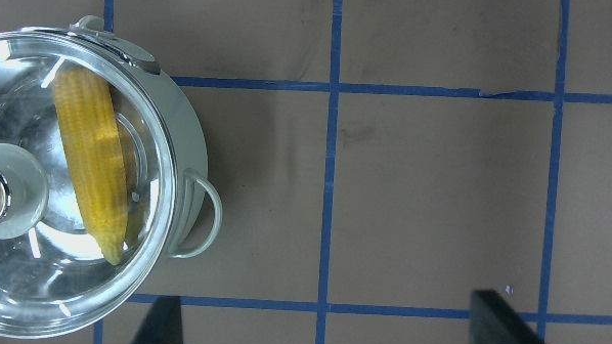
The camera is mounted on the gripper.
**Question:** What is the forward (approach-axis) distance from the jaw tips to the lid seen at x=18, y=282?
A. 164 mm
B. 252 mm
**Answer:** B

**Question:** does the corn fall within 140 mm of gripper tips
A. Yes
B. No
**Answer:** B

**Question:** In the left-right direction, how far is the lid from the fingers?
A. 251 mm left
B. 251 mm right
**Answer:** A

